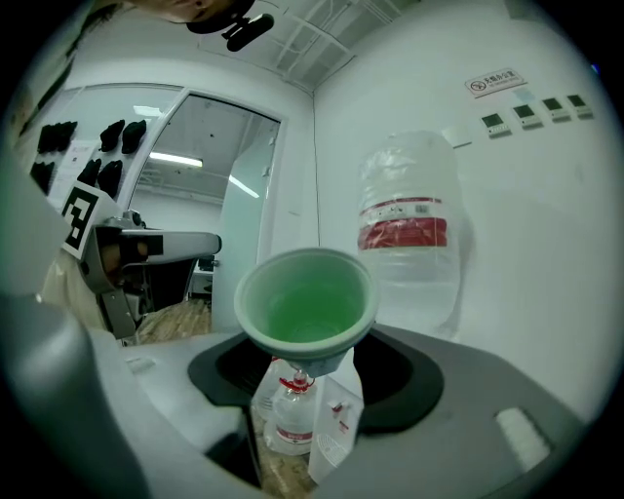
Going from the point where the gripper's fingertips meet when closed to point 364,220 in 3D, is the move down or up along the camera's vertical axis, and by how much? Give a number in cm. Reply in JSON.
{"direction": "up", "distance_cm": 12.1}

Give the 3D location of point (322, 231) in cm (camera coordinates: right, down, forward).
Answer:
(6.0, -10.0, 87.5)

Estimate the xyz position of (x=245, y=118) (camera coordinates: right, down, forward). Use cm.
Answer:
(-124.0, -240.1, 204.9)

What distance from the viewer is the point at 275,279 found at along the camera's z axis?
0.098m

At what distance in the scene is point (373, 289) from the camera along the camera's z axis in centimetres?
7.5

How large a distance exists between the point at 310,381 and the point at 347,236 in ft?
2.278

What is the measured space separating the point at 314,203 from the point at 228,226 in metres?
0.894

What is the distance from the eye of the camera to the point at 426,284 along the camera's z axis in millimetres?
229

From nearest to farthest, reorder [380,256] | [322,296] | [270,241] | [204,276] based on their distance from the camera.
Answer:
[322,296], [380,256], [270,241], [204,276]

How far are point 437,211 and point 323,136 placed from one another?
113.0cm

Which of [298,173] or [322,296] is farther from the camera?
[298,173]

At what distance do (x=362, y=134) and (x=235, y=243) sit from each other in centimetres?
120.0

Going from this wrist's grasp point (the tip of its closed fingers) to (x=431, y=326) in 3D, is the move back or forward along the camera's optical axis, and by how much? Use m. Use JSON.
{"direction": "forward", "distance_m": 0.111}

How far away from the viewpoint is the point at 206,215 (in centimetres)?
342.2

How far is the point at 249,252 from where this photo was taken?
0.982m

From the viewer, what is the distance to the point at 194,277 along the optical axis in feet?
10.288

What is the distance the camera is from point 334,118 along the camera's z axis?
912mm

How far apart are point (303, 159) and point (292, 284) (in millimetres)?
1315

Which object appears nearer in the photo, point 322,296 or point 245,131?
point 322,296

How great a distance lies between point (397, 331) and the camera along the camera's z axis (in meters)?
0.073

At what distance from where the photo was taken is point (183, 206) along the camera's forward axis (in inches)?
123.02

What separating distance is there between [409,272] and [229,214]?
5.081 ft

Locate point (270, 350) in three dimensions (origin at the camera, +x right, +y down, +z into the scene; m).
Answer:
(-0.019, 0.047, 0.058)

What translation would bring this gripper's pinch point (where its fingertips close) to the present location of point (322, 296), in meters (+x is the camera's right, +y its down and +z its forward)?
(0.015, -0.016, 0.001)

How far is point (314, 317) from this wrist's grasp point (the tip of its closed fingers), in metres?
0.011

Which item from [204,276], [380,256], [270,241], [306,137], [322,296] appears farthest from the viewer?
[204,276]

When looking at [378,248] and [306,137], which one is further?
[306,137]
